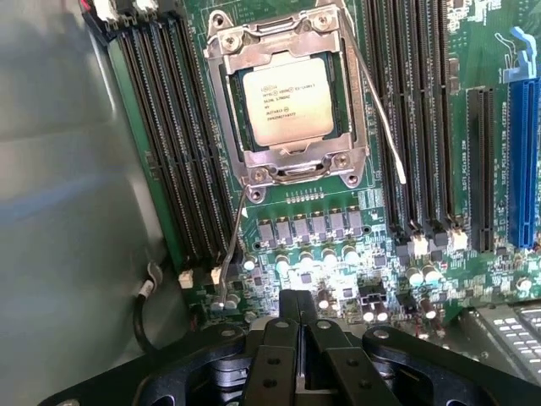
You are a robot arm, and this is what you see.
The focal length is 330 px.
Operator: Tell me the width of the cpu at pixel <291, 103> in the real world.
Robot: 43 millimetres or so.
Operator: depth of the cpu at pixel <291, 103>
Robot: Depth: 170 millimetres.
